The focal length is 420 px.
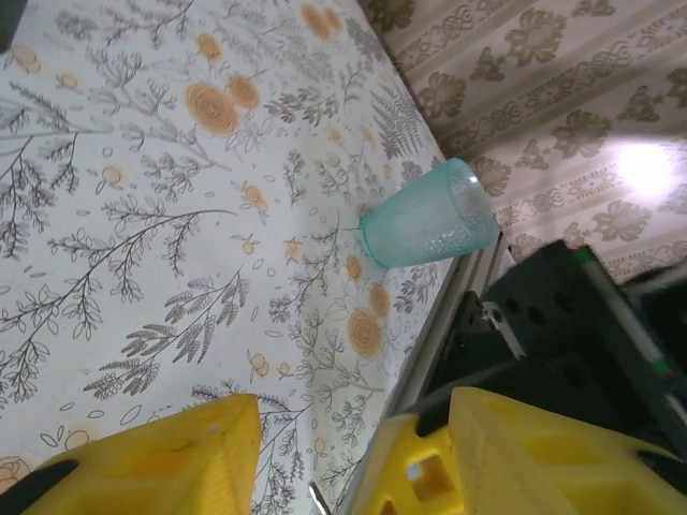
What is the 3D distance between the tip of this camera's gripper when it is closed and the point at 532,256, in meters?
0.069

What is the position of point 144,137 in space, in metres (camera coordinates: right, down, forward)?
(-0.119, -0.071, 0.244)

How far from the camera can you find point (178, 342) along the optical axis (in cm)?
22.1

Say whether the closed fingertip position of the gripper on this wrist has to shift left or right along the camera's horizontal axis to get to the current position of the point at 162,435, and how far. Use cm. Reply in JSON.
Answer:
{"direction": "left", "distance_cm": 3.4}

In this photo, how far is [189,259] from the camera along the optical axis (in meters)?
0.241

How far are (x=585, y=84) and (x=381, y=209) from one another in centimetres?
36.1

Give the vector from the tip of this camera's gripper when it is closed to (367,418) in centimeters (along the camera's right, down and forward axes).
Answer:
(1.3, 8.5, 21.5)

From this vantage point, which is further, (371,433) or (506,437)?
(371,433)

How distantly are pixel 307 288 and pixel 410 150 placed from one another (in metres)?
0.279

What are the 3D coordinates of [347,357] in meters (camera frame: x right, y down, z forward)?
(0.000, 0.075, 0.314)

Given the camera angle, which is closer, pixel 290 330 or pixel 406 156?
pixel 290 330

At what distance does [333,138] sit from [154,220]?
20.8 centimetres

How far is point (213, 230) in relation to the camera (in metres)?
0.260

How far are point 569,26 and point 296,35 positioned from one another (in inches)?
13.34

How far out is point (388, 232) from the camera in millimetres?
351

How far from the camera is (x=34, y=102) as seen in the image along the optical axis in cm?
20.4

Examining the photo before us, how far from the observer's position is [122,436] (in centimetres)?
7.2

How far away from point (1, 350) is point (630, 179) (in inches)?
25.90

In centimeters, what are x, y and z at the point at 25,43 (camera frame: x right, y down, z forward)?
(-16.3, -10.9, 21.0)

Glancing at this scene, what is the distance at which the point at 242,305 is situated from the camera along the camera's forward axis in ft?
0.849

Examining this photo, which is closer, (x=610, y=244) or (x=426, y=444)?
(x=426, y=444)

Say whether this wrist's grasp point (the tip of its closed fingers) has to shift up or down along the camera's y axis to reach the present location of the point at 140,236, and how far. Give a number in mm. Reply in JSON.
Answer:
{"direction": "up", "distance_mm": 46}

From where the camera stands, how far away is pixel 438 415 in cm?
11.1

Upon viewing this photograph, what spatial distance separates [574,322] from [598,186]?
1.797 feet

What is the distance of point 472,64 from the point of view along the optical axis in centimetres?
56.7

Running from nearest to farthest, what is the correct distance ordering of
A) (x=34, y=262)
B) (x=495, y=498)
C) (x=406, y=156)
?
(x=495, y=498), (x=34, y=262), (x=406, y=156)

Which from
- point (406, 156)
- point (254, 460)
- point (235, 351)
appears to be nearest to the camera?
point (254, 460)
